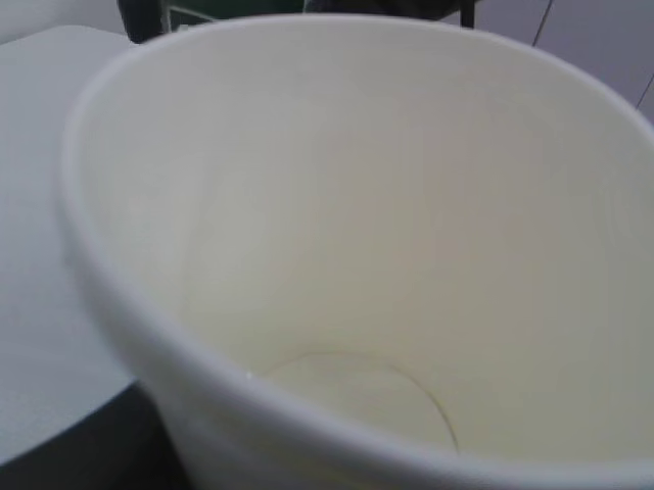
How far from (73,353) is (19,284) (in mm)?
66

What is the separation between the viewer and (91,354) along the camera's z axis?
0.878ft

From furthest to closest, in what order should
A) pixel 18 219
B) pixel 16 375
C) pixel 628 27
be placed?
pixel 628 27, pixel 18 219, pixel 16 375

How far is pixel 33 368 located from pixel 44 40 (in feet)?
1.701

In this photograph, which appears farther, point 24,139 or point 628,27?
point 628,27

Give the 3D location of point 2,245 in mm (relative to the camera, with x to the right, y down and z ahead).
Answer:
(-206, 11, 322)

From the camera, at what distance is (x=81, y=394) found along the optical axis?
24.8 centimetres

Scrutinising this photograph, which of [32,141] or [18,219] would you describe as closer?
[18,219]

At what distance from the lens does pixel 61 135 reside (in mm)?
448

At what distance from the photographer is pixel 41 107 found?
0.481m

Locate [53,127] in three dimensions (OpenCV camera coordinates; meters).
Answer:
(-0.246, -0.091, 0.457)

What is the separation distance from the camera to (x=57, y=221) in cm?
35.0

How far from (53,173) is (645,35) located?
0.770 m

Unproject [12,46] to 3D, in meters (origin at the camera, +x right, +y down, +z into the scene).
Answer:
(-0.367, -0.213, 0.592)

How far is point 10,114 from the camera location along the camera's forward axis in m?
0.459

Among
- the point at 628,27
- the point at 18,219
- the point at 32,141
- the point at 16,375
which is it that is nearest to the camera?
the point at 16,375

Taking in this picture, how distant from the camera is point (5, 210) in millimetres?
350

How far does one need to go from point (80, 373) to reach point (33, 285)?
7.5 centimetres

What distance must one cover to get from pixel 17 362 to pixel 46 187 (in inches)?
6.63

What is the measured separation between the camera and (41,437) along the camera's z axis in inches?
8.95

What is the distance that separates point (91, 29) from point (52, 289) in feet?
1.720

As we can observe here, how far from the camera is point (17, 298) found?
28.9 centimetres
